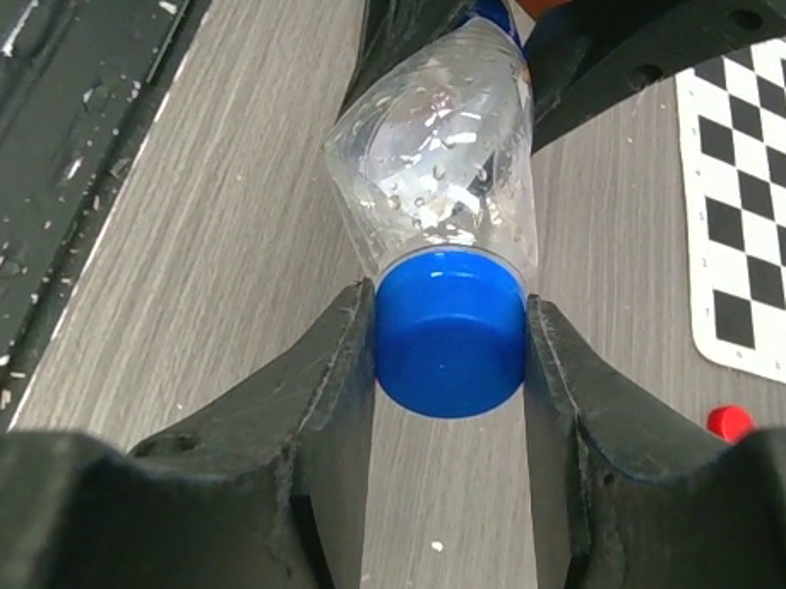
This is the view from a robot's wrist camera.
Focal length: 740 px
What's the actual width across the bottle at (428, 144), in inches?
Roughly 1.7 in.
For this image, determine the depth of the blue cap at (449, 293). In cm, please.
I'd say 13.7 cm.
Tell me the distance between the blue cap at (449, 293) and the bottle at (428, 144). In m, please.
Around 0.044 m, point to point.
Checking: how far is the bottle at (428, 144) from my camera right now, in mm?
I'd say 168 mm.
